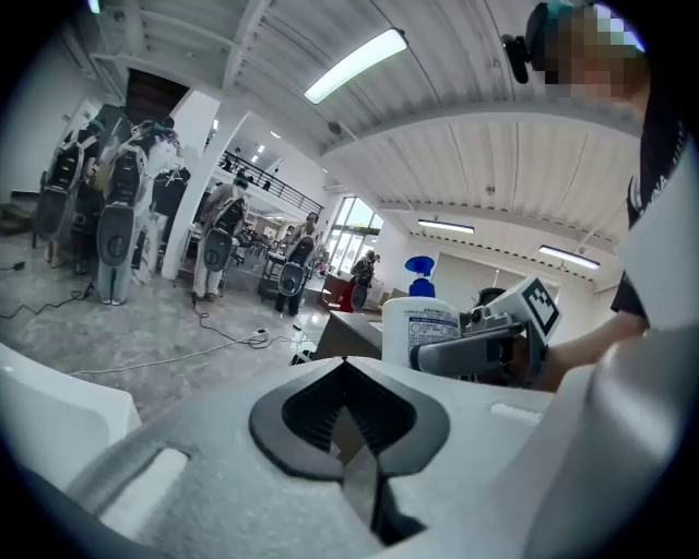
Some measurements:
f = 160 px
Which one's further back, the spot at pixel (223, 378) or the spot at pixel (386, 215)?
the spot at pixel (386, 215)
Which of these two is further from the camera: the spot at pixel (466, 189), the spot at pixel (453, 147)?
the spot at pixel (466, 189)
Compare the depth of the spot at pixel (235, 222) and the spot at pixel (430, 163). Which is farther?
the spot at pixel (430, 163)
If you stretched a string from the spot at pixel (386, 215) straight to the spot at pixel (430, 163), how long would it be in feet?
6.6 ft
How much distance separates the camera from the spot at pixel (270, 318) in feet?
6.7 ft
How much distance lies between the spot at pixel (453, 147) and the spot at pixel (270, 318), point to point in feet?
10.6 ft
